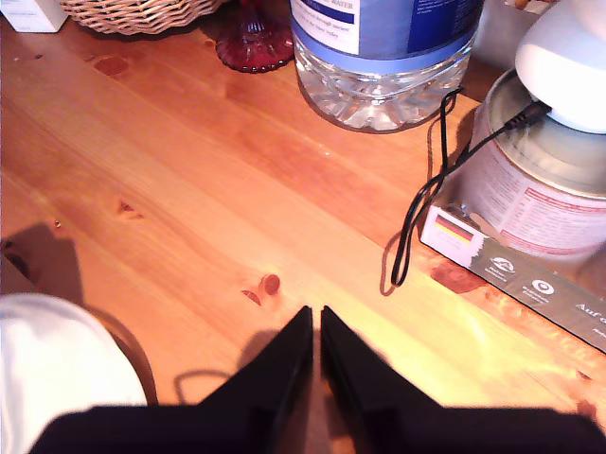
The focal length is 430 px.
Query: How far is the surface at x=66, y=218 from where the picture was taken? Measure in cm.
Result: 36.7 centimeters
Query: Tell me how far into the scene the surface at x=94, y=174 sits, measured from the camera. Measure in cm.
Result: 38.9 centimeters
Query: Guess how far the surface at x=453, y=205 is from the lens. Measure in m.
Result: 0.286 meters
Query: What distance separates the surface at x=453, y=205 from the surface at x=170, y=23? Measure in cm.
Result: 36.4 centimeters
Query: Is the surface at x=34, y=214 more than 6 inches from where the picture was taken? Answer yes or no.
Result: yes
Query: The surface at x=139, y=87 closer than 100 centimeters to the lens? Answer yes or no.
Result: yes
